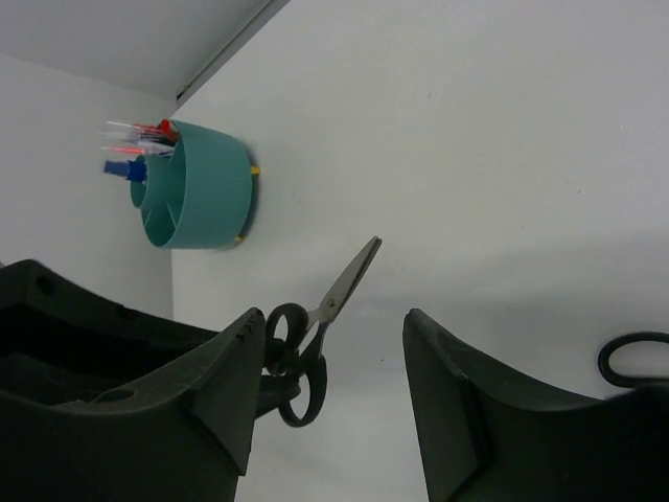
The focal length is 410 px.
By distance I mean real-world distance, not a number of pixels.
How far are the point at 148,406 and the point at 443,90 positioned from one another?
0.304m

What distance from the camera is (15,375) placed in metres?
0.118

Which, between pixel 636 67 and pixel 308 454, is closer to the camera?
pixel 636 67

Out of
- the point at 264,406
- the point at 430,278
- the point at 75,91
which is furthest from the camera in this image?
the point at 75,91

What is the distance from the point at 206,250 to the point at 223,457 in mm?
529

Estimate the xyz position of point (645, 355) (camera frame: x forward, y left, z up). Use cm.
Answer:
(21.2, -16.0, -5.3)

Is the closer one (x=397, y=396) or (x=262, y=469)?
(x=397, y=396)

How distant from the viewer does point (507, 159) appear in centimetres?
27.1

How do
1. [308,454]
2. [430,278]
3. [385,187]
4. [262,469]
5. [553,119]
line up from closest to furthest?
[553,119], [430,278], [385,187], [308,454], [262,469]

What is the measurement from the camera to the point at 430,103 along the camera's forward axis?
31.6cm

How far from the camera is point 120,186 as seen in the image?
0.730 m

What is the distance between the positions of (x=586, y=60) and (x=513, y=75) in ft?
0.143

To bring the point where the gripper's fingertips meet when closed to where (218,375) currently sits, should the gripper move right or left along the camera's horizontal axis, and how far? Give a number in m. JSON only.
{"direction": "left", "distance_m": 0.025}

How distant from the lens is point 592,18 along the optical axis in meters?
0.235

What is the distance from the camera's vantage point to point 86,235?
682 mm

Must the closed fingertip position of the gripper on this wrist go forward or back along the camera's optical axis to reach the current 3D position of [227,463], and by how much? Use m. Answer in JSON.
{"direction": "back", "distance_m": 0.051}

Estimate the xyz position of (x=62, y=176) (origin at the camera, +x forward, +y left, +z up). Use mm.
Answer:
(670, 457, 128)

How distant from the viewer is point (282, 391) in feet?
0.632

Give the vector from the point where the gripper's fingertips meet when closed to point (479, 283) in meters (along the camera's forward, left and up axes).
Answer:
(0.134, -0.098, 0.003)

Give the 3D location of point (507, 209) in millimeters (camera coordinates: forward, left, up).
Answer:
(270, -111, 29)

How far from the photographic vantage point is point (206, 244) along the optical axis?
48.7cm

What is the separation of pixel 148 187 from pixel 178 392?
41.2 cm

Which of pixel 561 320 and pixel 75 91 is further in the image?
pixel 75 91

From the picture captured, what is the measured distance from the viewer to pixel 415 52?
0.327 meters

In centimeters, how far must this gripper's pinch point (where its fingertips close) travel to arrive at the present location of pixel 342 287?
1.9

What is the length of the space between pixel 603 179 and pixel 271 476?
439 millimetres

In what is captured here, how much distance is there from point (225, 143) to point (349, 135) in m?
0.165
